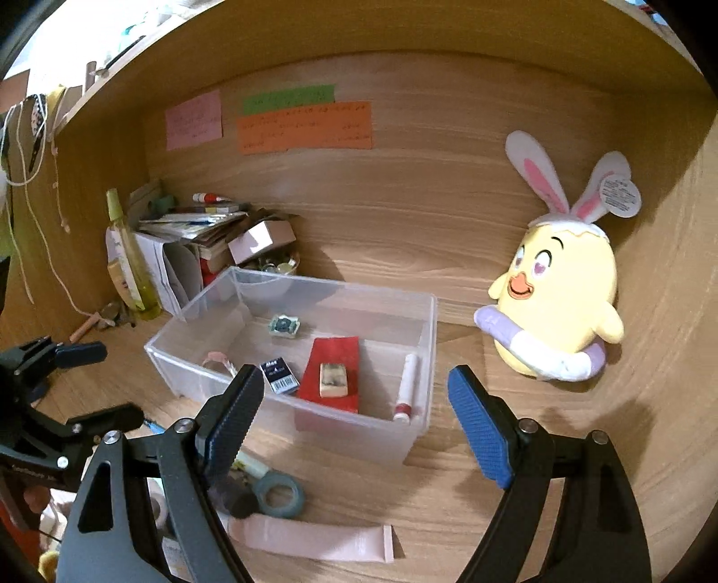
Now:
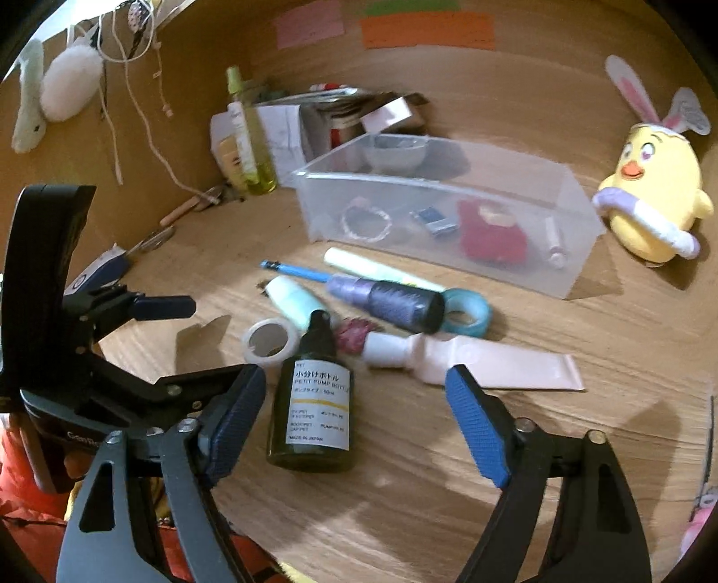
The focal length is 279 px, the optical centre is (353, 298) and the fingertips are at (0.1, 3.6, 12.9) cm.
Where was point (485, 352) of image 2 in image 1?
[292, 532]
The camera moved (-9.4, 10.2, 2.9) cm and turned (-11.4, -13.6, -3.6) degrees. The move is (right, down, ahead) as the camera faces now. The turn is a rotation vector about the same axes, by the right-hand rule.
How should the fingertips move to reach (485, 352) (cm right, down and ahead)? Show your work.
Same point in image 1: (292, 532)
Lens distortion: too large to triangulate
Depth ≈ 15.2 cm
Right of the camera ≈ 7.9 cm
Down from the camera ≈ 3.2 cm
From the fingertips = (right, down, depth) − fingertips = (7.9, 3.2, 15.2) − (0.1, 3.6, 12.9) = (7.8, -0.4, 2.3) cm
Is that point where the fingertips would close? no
